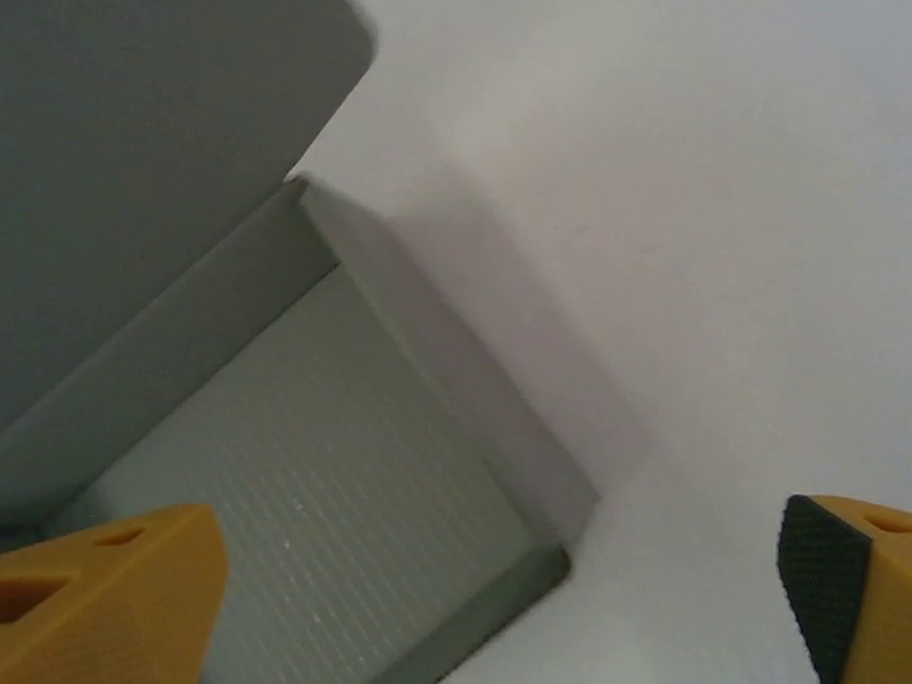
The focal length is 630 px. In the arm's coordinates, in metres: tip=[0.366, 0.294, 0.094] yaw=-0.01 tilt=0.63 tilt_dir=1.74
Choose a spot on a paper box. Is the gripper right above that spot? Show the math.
Paper box: pixel (313, 460)
Spot straight below the gripper: (551, 475)
Offset right in the picture ≈ -0.068 m
Offset up in the picture ≈ 0.003 m
Picture right, in the arm's axes = (cos(yaw), sin(yaw)) = (cos(-0.01), sin(-0.01)) = (1.000, -0.010)
Picture up, in the arm's axes = (-sin(yaw), cos(yaw)) = (0.010, 1.000)
Move = offset right × picture right + offset up × picture up = -0.068 × (1.000, -0.010) + 0.003 × (0.010, 1.000) = (-0.068, 0.004) m
Target = tip + move = (0.366, 0.294) + (-0.068, 0.004) = (0.298, 0.298) m
Length of the move = √((-0.068)² + 0.004²) = 0.068 m
Lined up (within 0.02 m)? 0.068 ≥ 0.02, so no
